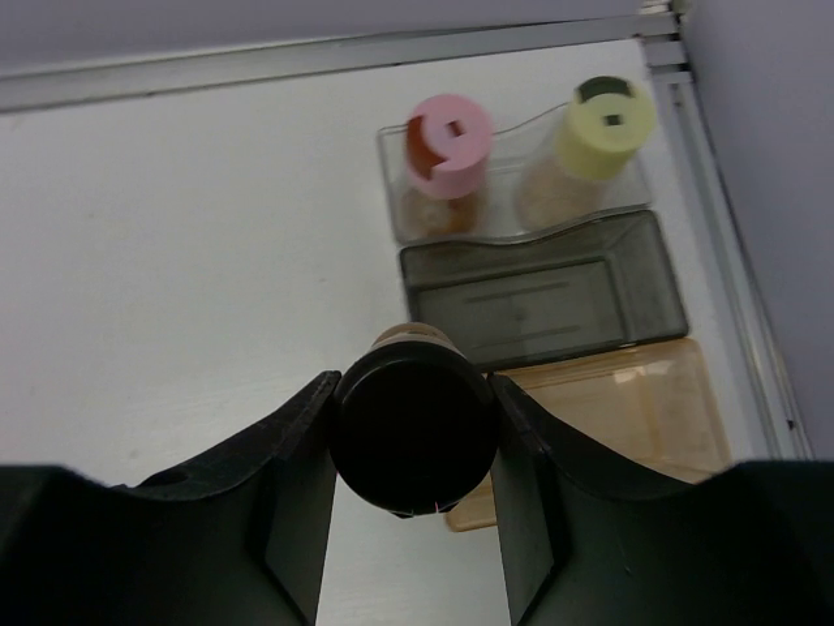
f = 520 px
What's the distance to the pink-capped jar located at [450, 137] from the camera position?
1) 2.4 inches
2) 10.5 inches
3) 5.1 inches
2) 10.5 inches

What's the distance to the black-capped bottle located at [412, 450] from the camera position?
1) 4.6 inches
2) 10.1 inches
1) 4.6 inches

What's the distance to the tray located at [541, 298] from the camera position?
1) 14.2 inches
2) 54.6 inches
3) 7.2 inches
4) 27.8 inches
1) 14.2 inches

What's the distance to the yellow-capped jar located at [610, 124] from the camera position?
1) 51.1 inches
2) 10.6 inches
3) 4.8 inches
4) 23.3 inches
2) 10.6 inches

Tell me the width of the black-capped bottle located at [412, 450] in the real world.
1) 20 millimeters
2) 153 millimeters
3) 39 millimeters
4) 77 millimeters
3) 39 millimeters

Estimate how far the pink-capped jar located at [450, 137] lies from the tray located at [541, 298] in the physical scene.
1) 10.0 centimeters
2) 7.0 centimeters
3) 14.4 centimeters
3) 14.4 centimeters

